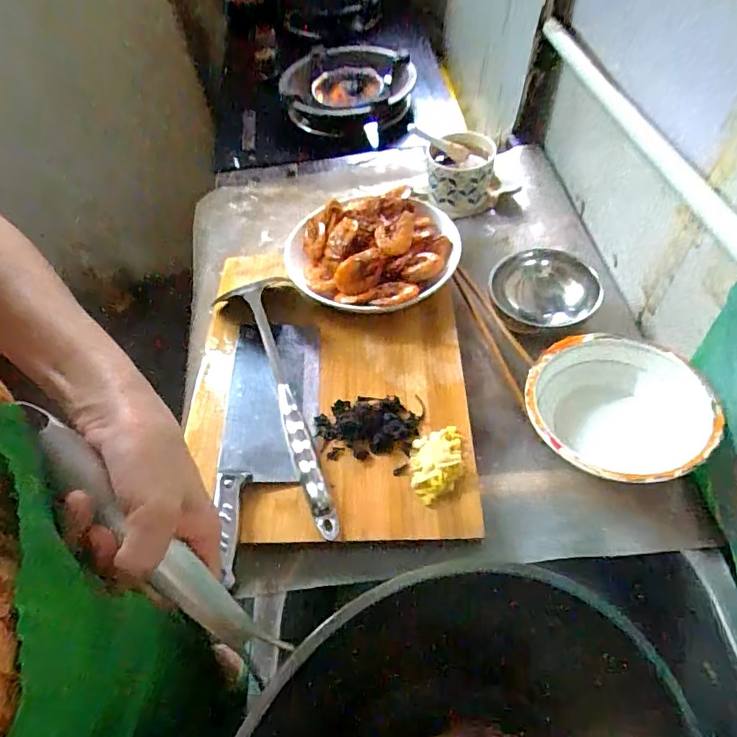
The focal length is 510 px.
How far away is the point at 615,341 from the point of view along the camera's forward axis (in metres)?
0.508

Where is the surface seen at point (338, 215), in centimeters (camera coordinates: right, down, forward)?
(-3.6, -18.3, 62.3)

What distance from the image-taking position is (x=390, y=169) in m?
0.781

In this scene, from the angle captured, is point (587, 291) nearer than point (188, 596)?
No

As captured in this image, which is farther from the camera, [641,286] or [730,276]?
[641,286]

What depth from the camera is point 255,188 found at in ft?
2.568

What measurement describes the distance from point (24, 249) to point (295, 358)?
27.3 centimetres

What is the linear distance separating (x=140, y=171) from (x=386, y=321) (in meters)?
0.471

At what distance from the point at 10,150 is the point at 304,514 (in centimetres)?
71.2

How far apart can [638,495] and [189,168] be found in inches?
28.61

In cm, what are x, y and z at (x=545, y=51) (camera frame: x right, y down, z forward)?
(24.3, -43.5, 73.1)

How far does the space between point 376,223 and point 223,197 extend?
0.327m

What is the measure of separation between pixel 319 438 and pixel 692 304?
1.234 feet

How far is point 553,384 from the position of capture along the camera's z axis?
514 millimetres

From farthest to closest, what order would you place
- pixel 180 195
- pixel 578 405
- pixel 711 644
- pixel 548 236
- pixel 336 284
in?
pixel 180 195 → pixel 548 236 → pixel 336 284 → pixel 578 405 → pixel 711 644

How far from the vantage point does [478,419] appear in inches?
20.96

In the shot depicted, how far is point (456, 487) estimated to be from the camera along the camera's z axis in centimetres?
45.0

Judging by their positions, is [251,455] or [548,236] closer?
[251,455]

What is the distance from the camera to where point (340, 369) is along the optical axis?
1.777ft

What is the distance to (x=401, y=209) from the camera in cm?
61.8

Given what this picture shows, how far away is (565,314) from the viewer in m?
0.567

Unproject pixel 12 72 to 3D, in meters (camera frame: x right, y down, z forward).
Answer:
(-0.470, -0.391, 0.678)

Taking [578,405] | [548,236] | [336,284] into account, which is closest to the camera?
[578,405]
